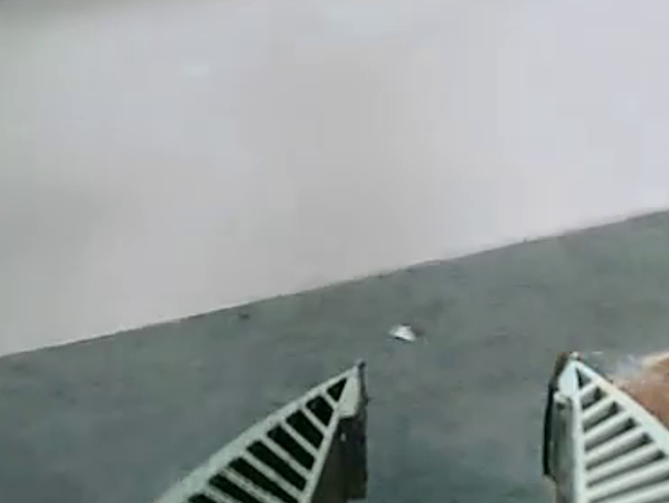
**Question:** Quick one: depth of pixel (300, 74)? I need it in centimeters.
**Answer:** 38.9cm

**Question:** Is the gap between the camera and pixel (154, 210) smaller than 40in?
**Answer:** yes

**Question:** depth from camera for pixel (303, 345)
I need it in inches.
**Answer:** 18.7in

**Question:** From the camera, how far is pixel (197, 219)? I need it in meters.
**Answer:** 0.445m

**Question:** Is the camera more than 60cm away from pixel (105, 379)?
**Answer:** no

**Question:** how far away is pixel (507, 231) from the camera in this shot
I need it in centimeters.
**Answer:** 49.1cm

